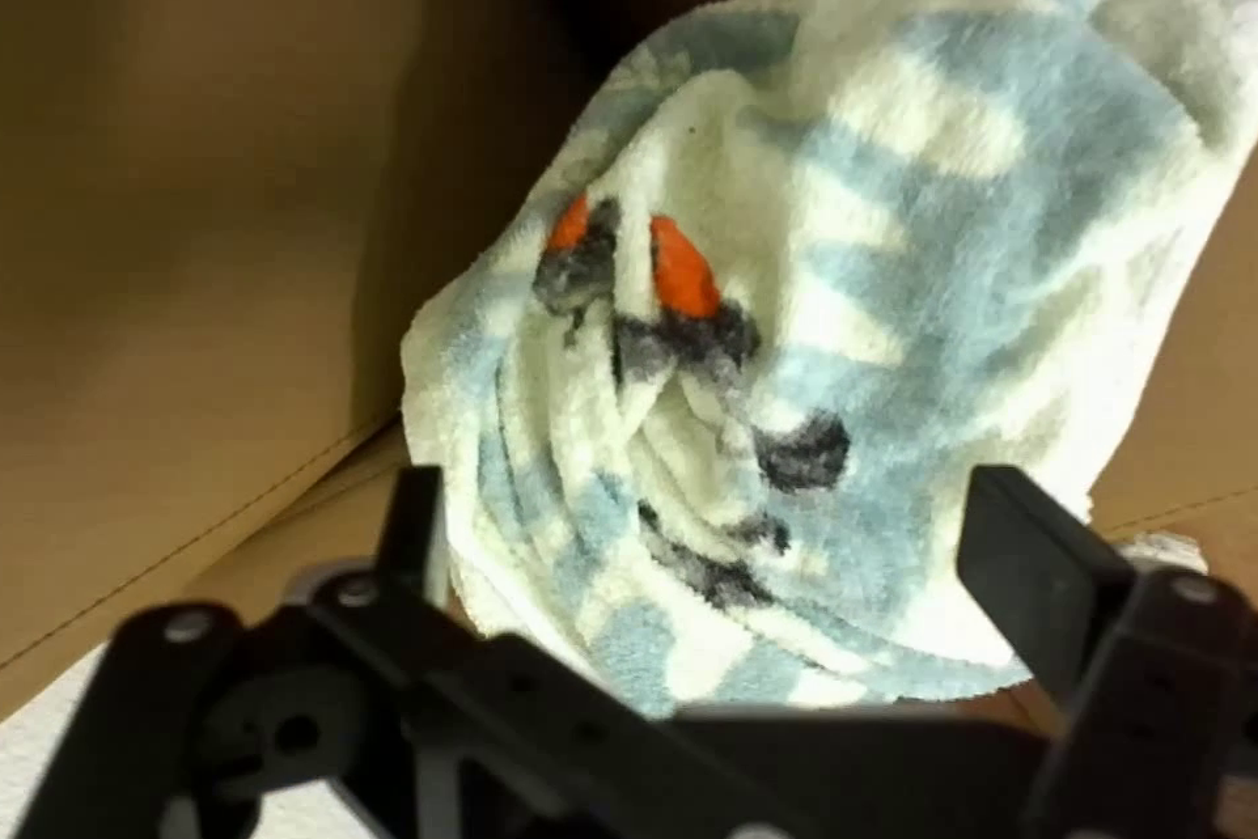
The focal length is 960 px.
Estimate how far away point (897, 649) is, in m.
0.24
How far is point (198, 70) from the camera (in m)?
0.27
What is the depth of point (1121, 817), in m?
0.07
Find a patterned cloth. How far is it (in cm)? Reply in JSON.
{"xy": [839, 343], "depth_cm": 22.4}
